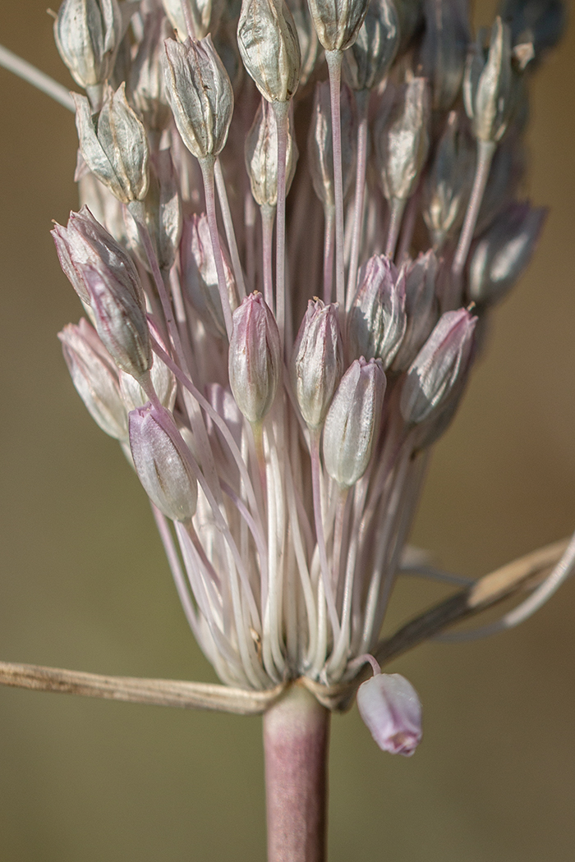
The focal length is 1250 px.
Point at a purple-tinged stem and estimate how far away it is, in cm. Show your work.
Pixel: (338, 180)
Endpoints: (333, 51), (342, 327)
Size in pixels = sqrt((342 - 333)^2 + (327 - 51)^2) = 276 px
Actual size ≈ 1.3 cm
Distance = focal length * actual size / size in pixels = 1250 * 1.3 / 276 = 5.9 cm
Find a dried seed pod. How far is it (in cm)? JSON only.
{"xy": [198, 95], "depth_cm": 5.6}
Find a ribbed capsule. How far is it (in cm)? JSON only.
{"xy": [352, 423], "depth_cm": 5.8}
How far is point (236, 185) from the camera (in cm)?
6.4
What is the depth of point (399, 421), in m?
0.063
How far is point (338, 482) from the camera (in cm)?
5.9
